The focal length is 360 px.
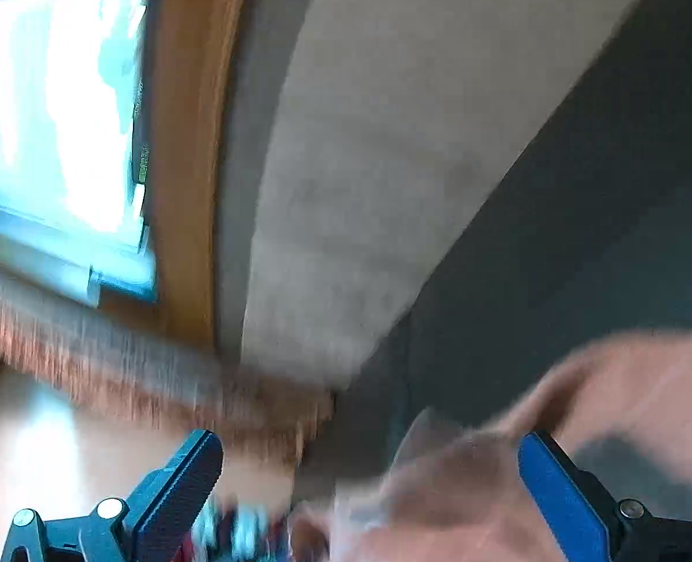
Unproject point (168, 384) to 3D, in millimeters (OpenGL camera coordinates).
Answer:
(-417, -230, -737)

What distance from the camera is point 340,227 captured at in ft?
1.495

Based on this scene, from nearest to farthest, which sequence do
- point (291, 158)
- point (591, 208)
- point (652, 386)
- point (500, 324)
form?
point (652, 386)
point (591, 208)
point (500, 324)
point (291, 158)

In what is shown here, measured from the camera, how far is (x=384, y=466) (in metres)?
0.355

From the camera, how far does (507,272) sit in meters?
0.265

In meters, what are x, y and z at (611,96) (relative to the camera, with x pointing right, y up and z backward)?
(0.186, 0.142, -0.181)

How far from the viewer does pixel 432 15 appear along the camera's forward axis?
23.9cm

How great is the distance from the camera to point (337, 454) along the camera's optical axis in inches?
22.47

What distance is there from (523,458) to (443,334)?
0.832ft

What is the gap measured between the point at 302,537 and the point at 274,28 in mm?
532

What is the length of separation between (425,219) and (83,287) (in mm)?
752

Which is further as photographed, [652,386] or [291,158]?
[291,158]

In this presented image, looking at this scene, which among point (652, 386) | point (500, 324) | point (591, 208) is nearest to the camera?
point (652, 386)

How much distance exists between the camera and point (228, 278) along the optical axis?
582 mm

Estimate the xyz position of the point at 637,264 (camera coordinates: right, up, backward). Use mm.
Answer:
(144, 13, -134)

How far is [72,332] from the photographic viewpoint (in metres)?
0.688

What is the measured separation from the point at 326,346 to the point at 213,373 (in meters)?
0.310

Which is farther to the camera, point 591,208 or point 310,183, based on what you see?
point 310,183

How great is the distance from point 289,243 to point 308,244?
0.029m

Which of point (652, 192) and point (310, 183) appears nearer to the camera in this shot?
point (652, 192)

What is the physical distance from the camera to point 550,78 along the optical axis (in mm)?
241

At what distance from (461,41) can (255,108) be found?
0.219 m

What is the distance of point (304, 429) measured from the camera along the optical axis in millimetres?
813
